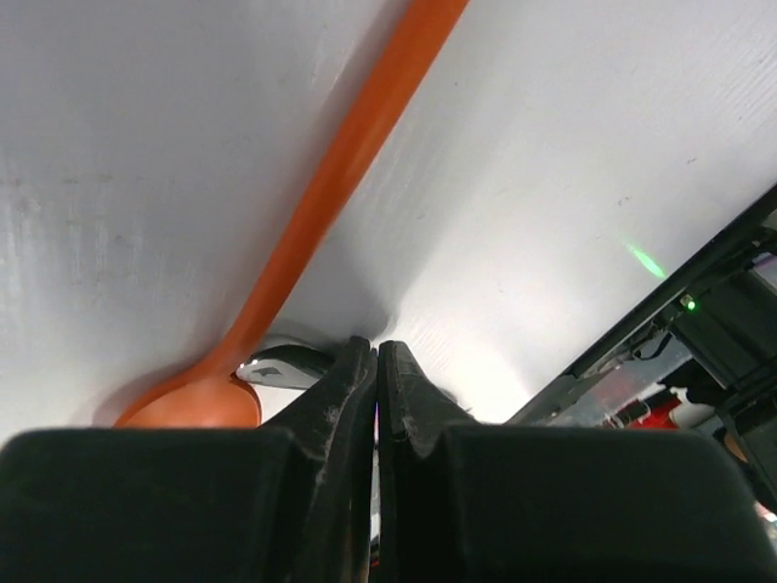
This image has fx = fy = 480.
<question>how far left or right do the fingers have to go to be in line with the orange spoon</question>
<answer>I'd say 4.2 centimetres left.</answer>
